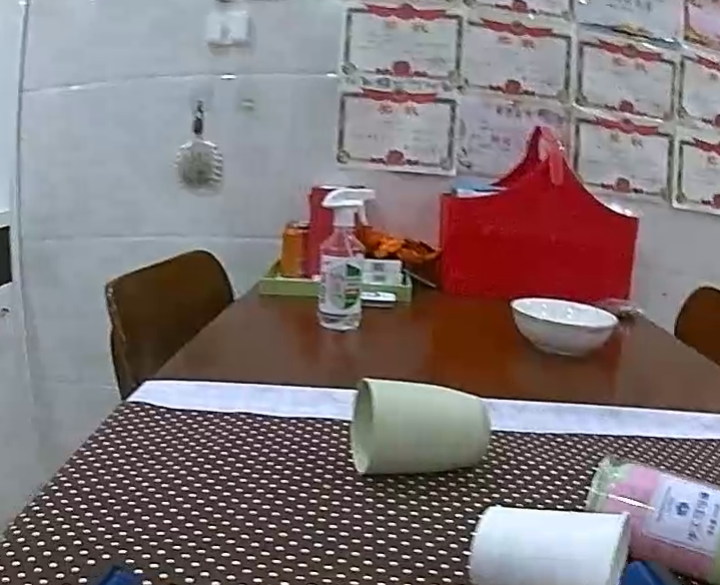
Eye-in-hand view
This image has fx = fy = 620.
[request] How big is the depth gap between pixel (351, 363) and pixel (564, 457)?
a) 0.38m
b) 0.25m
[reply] b
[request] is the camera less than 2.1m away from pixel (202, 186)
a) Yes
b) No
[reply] a
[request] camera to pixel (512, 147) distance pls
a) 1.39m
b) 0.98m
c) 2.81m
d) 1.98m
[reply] a
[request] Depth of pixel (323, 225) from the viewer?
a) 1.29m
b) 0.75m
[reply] a
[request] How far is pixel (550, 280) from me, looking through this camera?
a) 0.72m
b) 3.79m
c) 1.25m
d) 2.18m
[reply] c
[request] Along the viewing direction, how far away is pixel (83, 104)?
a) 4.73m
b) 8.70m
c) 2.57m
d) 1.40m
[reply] d
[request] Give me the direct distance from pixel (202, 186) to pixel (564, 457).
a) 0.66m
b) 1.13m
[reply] b
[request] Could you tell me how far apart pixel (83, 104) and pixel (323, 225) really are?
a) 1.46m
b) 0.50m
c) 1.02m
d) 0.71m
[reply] d
